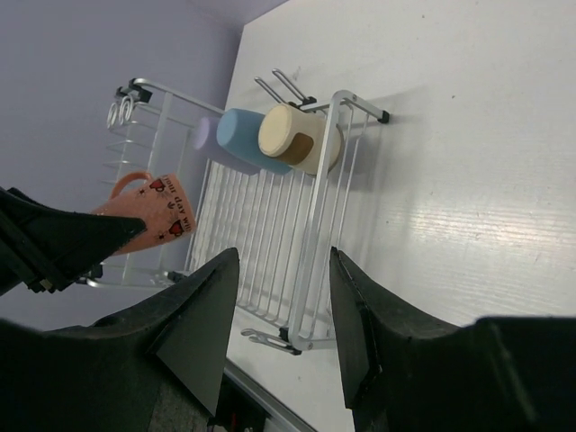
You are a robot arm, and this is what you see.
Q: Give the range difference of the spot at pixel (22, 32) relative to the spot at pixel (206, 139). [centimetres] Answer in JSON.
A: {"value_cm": 9.4}
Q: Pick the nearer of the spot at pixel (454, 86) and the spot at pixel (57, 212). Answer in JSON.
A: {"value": "spot at pixel (57, 212)"}
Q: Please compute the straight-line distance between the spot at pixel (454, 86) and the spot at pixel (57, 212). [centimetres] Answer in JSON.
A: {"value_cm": 42.1}
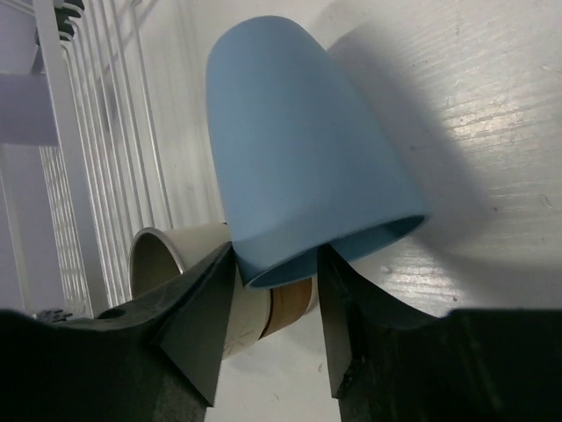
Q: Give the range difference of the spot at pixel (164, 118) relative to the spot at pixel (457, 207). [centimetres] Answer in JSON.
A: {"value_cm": 17.8}
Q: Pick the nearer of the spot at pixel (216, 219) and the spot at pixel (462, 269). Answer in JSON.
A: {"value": "spot at pixel (462, 269)"}
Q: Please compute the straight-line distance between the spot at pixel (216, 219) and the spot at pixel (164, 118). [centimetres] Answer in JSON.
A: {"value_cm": 11.8}
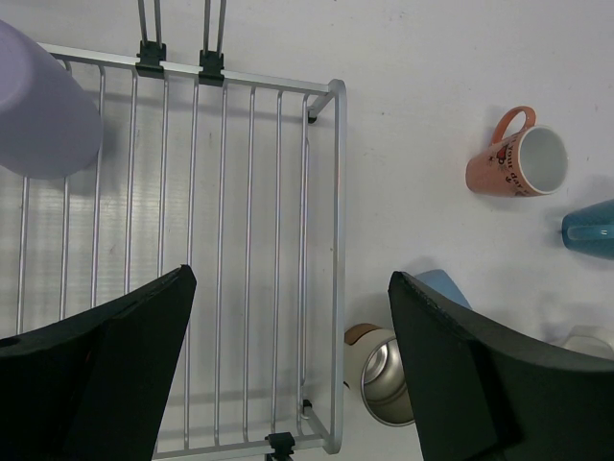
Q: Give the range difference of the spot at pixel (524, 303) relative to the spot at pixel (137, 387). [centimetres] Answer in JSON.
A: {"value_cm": 36.0}
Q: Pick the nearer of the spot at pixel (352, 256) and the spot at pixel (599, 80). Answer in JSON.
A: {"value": "spot at pixel (352, 256)"}
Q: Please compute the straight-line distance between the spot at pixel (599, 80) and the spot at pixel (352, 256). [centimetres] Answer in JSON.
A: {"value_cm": 44.7}
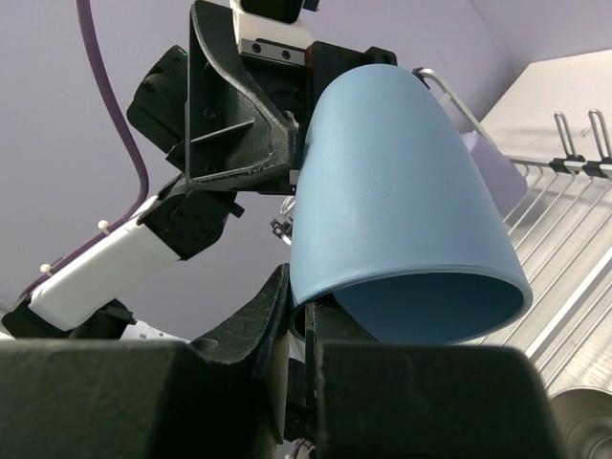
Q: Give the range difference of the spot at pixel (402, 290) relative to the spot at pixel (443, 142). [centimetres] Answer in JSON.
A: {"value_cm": 3.0}
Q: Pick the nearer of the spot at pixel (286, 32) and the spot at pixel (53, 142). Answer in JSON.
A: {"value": "spot at pixel (286, 32)"}
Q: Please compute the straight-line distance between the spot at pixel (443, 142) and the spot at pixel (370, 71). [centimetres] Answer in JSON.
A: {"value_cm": 4.9}
